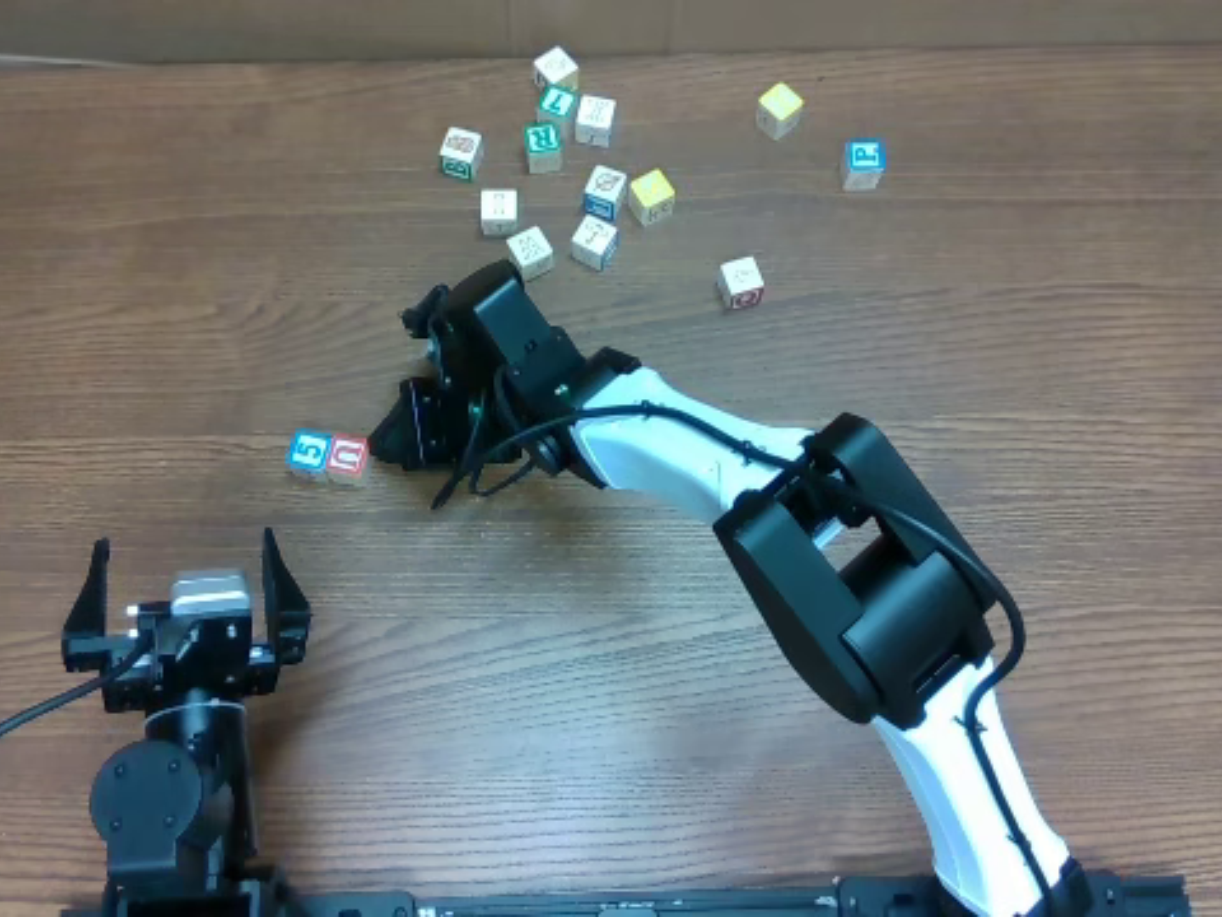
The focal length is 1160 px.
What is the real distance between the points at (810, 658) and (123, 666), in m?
0.39
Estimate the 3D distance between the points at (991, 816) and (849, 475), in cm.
20.5
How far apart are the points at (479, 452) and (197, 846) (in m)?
0.34
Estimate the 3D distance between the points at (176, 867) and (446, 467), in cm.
35.5
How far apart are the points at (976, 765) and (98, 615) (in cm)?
50.0
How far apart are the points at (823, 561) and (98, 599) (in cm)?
43.1
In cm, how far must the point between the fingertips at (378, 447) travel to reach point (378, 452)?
0.9
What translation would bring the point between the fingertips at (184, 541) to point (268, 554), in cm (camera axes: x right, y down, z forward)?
5.5, 0.8, -0.3
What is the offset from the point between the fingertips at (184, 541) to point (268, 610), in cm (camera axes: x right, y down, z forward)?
5.2, 4.6, 1.0
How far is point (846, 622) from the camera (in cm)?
53.7
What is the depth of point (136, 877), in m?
0.57
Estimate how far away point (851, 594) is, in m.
0.54
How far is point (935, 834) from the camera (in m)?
0.66
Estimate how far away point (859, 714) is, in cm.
55.7
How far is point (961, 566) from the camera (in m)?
0.56
